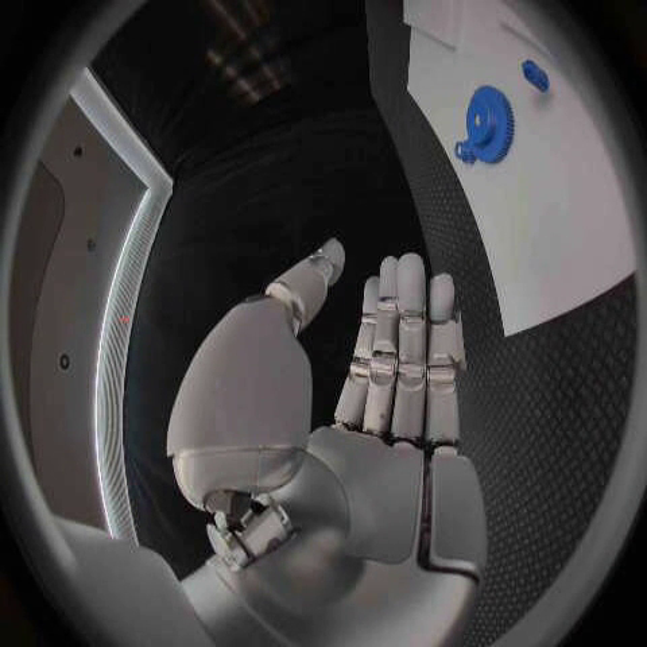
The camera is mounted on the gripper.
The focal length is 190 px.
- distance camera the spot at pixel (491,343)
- about 163 mm
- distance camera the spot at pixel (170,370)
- about 701 mm
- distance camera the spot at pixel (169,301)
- about 774 mm
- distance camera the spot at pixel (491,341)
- about 163 mm
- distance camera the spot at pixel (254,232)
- about 744 mm
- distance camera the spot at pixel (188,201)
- about 899 mm
